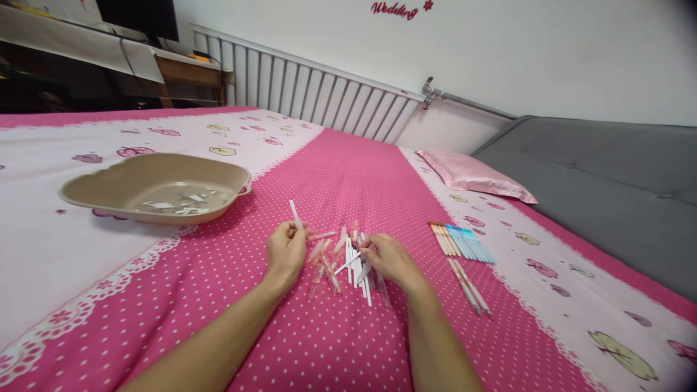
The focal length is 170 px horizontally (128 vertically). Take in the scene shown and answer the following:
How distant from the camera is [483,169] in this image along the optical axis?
1022 millimetres

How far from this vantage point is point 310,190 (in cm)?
52.2

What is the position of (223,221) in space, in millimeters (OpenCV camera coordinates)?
(-229, 60, 336)

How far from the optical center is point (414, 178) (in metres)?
0.90

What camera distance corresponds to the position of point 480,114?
4.568ft

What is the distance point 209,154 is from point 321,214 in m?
0.45

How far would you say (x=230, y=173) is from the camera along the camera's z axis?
16.78 inches

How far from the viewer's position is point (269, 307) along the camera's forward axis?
0.645 ft

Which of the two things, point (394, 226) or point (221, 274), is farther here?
point (394, 226)

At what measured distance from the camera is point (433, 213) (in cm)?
60.3

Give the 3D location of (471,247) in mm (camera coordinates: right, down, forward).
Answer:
(367, 179, 477)

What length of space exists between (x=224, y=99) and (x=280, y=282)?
2058 mm

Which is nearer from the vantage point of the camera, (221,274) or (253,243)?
(221,274)

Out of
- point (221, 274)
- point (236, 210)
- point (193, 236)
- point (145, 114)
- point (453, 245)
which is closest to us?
point (221, 274)

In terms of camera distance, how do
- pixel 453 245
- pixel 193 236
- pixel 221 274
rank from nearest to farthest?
pixel 221 274, pixel 193 236, pixel 453 245

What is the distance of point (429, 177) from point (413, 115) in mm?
928

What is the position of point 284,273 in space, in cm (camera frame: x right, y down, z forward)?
(-6.8, 12.3, 21.2)

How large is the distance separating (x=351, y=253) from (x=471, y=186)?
37.21 inches

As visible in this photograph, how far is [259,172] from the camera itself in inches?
20.81

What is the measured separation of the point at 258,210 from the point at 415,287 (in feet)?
1.12

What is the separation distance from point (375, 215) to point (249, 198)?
1.089ft

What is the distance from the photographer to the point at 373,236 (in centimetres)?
32.5

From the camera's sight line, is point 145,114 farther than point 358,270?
Yes
